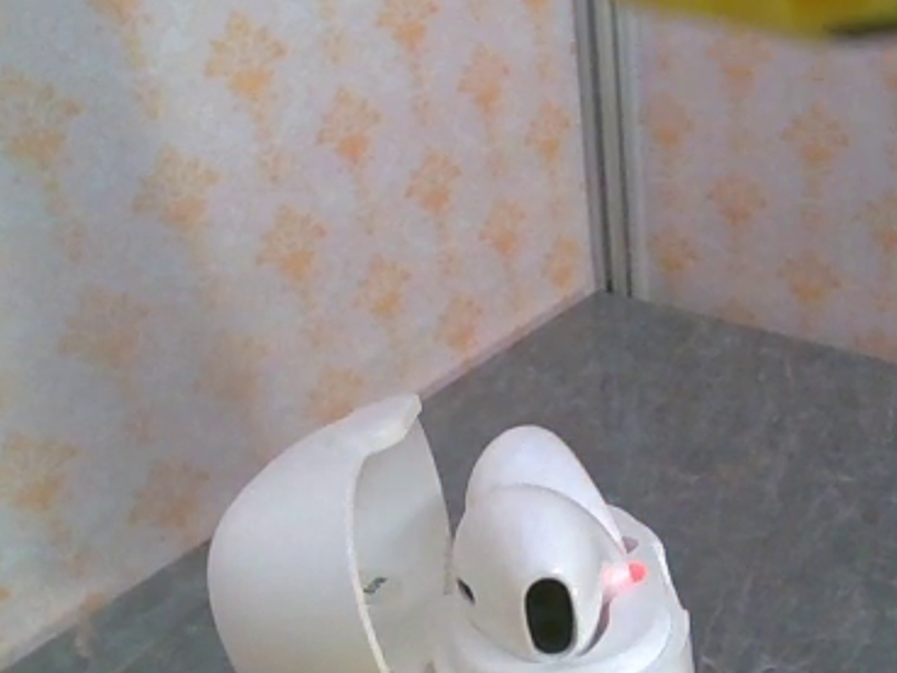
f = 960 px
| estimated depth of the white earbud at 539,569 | 7 cm |
